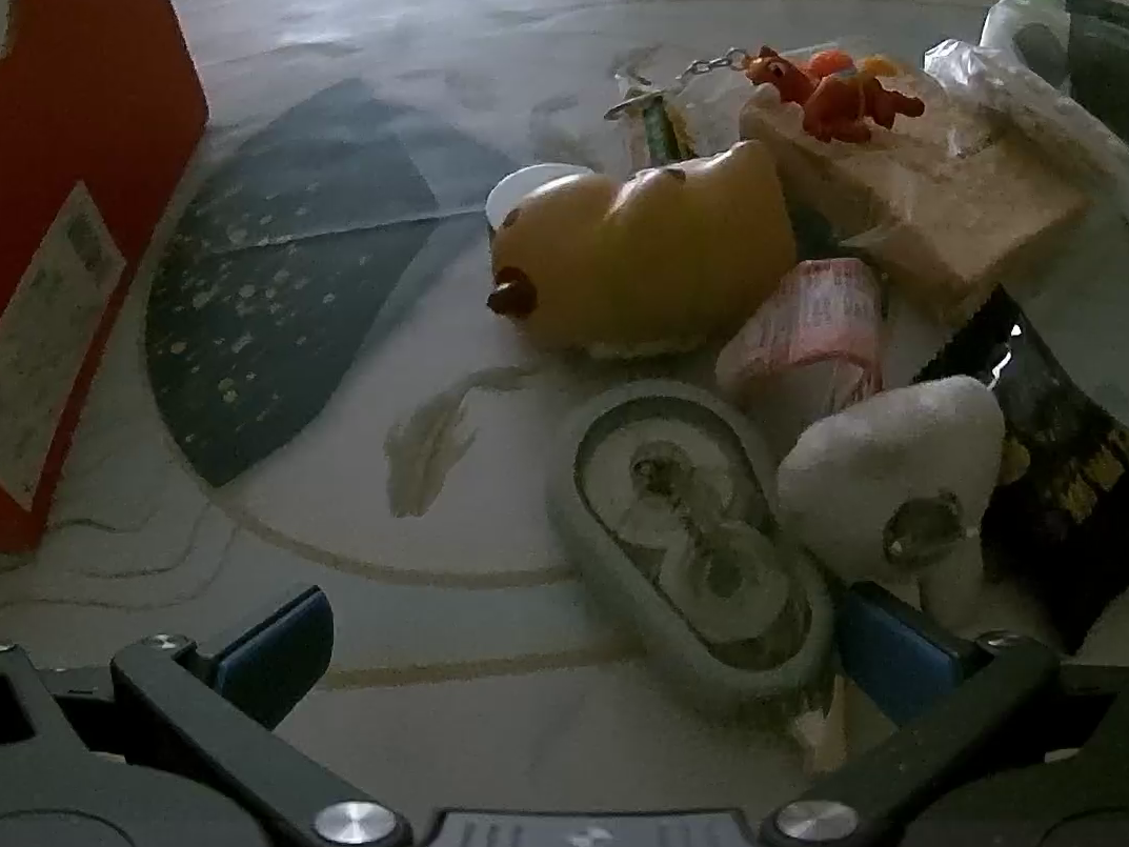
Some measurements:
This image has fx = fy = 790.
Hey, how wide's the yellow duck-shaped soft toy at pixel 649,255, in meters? My estimate is 0.044 meters.
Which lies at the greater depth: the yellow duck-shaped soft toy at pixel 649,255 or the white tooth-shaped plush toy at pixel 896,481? The farther one is the yellow duck-shaped soft toy.
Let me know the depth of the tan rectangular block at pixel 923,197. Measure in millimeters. The camera is 213 millimeters from the tan rectangular block at pixel 923,197.
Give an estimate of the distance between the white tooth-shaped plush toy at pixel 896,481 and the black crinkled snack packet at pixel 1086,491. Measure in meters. Best guess: 0.050 meters.
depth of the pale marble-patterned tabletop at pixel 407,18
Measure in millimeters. It's about 335 millimeters away.
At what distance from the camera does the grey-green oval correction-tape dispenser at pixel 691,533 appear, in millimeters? Estimated at 169 millimeters.
